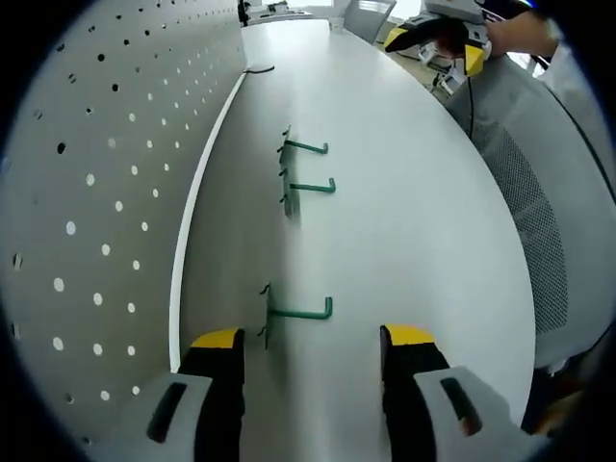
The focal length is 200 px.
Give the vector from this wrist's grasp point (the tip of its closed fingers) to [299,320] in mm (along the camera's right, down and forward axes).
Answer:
(-4, 5, 0)

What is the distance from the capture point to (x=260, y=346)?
11.7cm

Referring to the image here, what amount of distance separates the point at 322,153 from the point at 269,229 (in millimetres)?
91

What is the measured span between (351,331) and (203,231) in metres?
0.136

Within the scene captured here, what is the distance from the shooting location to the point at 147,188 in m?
0.100

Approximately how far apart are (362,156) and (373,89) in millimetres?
180

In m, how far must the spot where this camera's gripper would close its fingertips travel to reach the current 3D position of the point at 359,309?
0.035

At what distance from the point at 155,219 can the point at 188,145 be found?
0.081 meters

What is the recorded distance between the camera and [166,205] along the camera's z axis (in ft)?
0.406

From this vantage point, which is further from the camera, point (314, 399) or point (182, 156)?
point (182, 156)

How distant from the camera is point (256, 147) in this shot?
0.624 ft

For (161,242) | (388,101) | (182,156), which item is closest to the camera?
(161,242)

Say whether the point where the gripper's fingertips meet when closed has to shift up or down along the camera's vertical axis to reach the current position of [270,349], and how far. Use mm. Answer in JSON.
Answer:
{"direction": "down", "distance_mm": 24}

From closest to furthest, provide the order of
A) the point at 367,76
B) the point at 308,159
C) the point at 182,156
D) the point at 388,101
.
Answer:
the point at 182,156, the point at 308,159, the point at 388,101, the point at 367,76

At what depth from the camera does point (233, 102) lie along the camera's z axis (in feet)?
0.784

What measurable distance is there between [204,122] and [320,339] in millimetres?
230

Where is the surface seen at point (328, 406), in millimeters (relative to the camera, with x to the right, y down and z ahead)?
(12, 113, 99)

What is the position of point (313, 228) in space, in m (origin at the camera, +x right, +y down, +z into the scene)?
(0.002, -0.005, 0.152)

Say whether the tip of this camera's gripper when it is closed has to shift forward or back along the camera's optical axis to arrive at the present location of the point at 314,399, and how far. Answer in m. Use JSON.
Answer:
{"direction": "back", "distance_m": 0.023}

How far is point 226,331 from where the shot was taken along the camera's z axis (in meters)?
0.096

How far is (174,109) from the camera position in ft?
0.380

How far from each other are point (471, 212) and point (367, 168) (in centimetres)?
11.8

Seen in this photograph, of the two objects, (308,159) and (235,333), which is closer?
(235,333)

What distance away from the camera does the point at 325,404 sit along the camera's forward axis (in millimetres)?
99

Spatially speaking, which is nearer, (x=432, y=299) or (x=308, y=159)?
(x=432, y=299)

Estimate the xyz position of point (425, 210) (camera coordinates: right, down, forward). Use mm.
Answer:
(101, -22, 158)

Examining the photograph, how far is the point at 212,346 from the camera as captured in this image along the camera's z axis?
0.266ft
